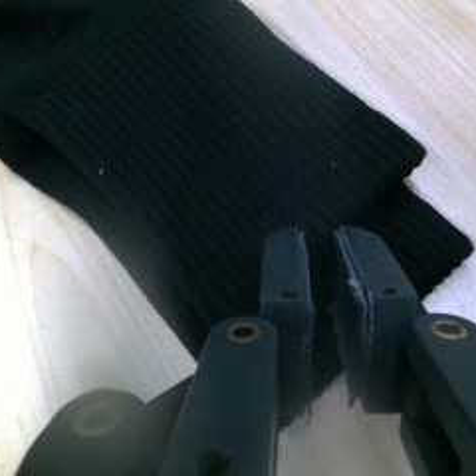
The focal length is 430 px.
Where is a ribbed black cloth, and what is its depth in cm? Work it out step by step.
Pixel: (145, 104)
Edge pixels: (94, 229), (281, 43)
Size in pixels = √((281 - 94)² + (229 - 43)²) = 264 px
Actual size ≈ 8.0 cm
Depth = focal length × actual size / size in pixels = 430 × 8.0 / 264 = 13.0 cm
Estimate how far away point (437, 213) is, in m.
0.11
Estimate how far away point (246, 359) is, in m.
0.06
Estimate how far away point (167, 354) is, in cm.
11.0
